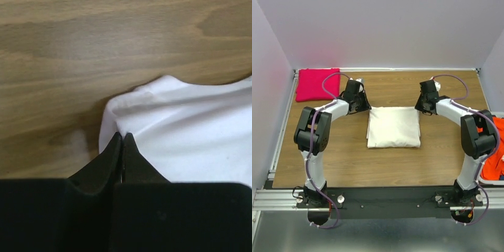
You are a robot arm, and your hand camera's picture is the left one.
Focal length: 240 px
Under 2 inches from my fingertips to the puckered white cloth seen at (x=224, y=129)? nope
